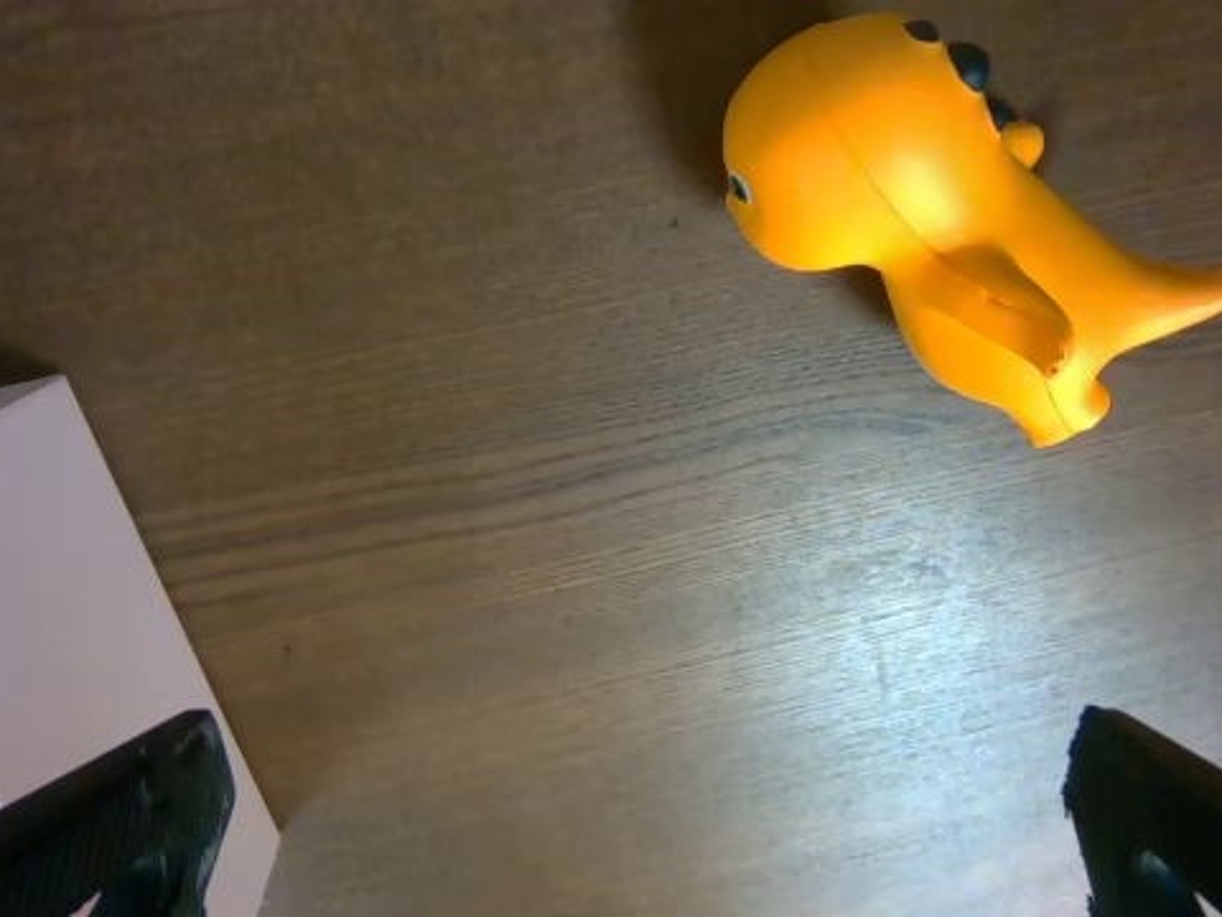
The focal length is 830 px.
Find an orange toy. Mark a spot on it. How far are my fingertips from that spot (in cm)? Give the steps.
Where the fingertips would meet: pixel (627, 759), depth ≈ 9.5 cm
Orange toy: pixel (882, 179), depth ≈ 20.1 cm
Ahead = object depth − fingertip depth = 20.1 − 9.5 = 10.6 cm
Right of the fingertips ≈ 6.2 cm
Down from the fingertips ≈ -10.2 cm
Straight-line distance = √(ahead² + right² + down²) = √(10.6² + 6.2² + (-10.2)²) = 16.0 cm
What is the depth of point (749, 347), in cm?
27.7
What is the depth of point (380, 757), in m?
0.307
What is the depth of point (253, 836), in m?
0.292
